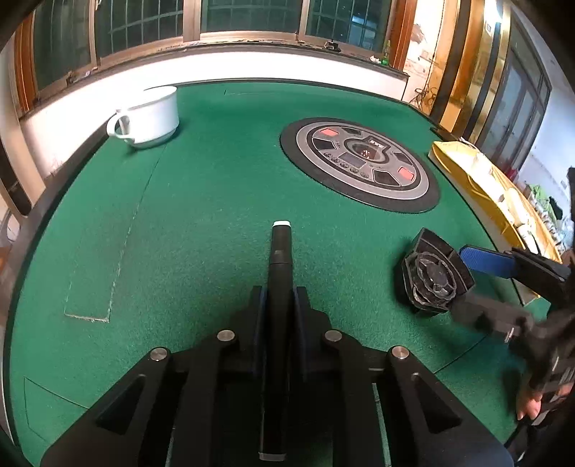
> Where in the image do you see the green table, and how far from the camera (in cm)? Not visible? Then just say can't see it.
(197, 216), 16.5cm
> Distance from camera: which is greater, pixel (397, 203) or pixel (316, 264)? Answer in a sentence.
The more distant is pixel (397, 203).
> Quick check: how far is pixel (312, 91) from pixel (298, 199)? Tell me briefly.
About 43.2cm apart.
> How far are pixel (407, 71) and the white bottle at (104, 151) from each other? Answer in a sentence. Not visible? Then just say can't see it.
can't see it
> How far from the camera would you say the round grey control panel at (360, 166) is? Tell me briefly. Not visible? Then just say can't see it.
About 23.3cm from the camera.
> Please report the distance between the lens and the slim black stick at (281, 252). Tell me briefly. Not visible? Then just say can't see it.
About 13.3cm.
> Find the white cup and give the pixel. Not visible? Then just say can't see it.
(147, 118)
